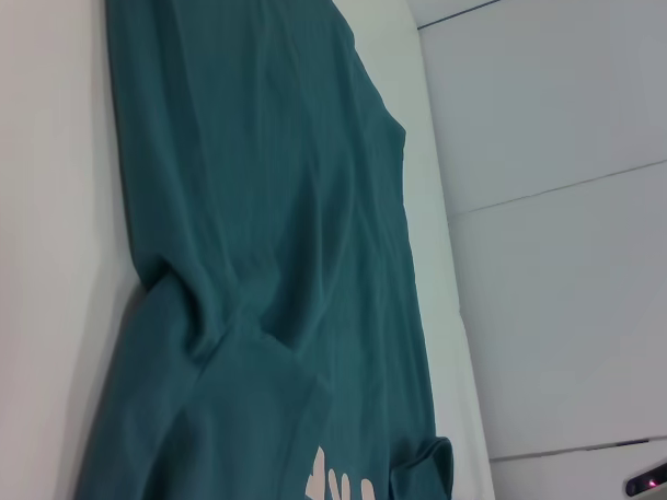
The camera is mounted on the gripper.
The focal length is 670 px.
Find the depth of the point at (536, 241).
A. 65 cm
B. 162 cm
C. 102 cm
C. 102 cm
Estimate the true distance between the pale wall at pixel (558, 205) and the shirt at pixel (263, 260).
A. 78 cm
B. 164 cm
A. 78 cm
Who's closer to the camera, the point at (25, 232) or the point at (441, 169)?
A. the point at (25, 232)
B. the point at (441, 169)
A. the point at (25, 232)
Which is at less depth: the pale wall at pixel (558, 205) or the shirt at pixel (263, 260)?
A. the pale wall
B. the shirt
B. the shirt
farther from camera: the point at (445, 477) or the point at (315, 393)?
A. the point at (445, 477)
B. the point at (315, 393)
A. the point at (445, 477)
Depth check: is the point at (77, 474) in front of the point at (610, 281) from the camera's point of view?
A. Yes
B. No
A. Yes
